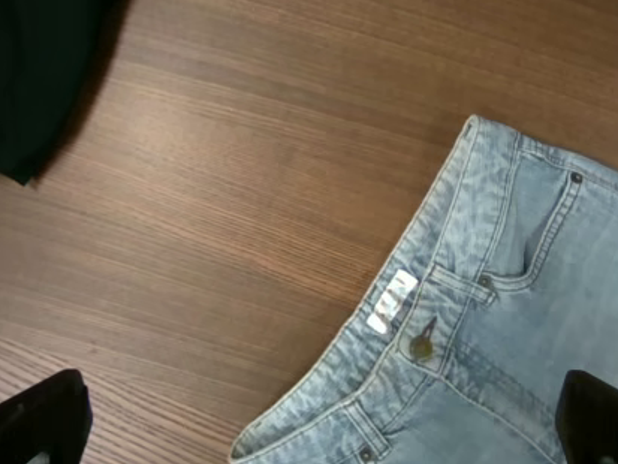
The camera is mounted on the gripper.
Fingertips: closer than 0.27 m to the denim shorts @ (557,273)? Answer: no
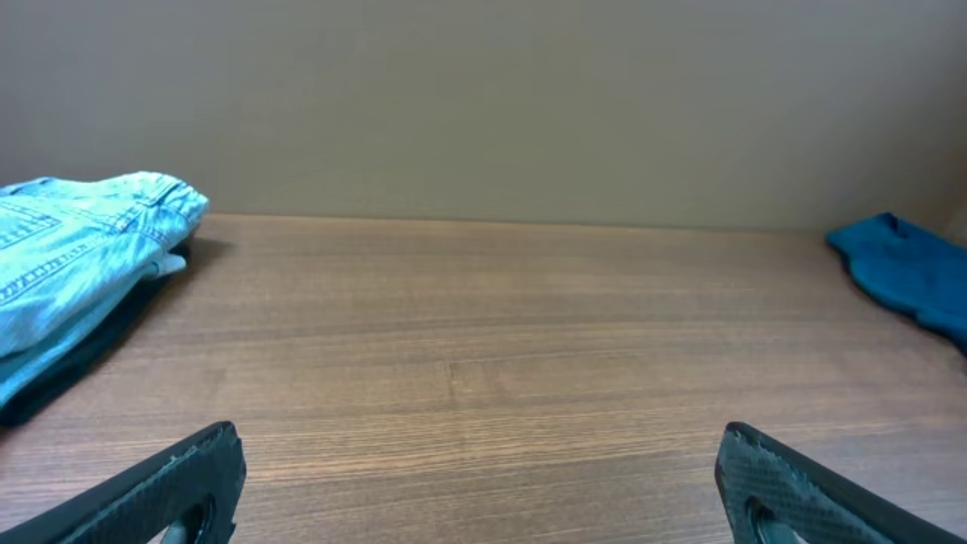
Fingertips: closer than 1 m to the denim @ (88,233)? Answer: yes
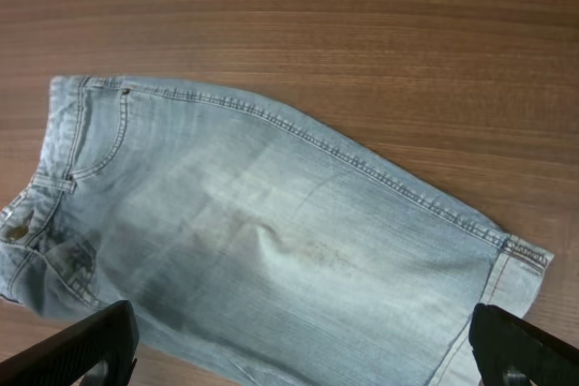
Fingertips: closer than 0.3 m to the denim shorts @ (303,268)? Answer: yes
